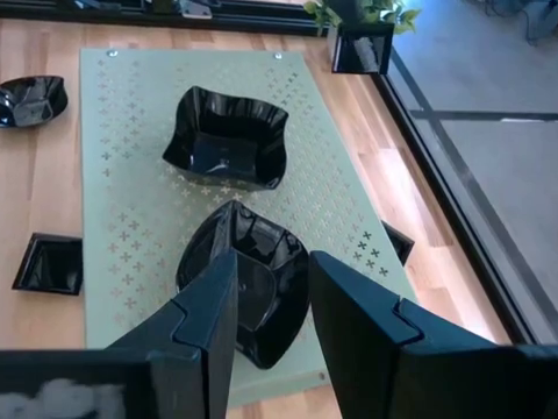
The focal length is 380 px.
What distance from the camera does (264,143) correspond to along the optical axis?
317 mm

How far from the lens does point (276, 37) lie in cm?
69.5

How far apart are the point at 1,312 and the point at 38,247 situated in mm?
69

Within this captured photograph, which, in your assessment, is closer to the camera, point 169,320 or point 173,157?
point 169,320

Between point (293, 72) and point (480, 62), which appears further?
point (480, 62)

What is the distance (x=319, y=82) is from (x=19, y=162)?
1.541 ft

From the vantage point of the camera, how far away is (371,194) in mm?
545

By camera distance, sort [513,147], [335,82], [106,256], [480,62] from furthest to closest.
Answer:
[480,62]
[513,147]
[335,82]
[106,256]

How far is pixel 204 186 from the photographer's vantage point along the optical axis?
0.294 m

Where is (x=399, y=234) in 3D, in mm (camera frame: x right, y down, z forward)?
(154, 32, 506)

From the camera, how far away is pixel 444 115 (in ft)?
7.207

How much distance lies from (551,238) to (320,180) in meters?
1.982

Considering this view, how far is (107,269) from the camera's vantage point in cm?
23.7

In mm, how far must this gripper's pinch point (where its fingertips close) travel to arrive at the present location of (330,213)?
209

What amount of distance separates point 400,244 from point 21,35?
62.3cm

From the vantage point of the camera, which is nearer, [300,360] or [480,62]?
[300,360]

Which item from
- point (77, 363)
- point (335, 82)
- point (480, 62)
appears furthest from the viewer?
point (480, 62)

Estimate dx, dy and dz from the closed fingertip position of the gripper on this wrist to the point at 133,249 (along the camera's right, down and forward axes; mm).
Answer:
(-100, 9, 140)

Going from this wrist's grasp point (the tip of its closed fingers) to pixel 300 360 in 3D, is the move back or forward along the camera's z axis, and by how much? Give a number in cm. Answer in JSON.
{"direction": "forward", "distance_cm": 13.6}

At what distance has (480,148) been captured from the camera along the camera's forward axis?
2.118 meters

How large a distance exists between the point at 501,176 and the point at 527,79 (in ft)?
3.514

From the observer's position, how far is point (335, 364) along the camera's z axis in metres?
0.088

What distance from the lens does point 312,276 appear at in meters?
0.105

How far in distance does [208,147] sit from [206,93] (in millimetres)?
43

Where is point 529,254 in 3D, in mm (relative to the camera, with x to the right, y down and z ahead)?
(1110, 199, 1782)

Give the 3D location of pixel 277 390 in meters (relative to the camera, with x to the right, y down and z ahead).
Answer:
(-0.002, 0.122, 0.257)

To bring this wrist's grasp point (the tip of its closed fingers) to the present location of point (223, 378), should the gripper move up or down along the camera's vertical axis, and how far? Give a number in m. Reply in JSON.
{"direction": "down", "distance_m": 0.018}
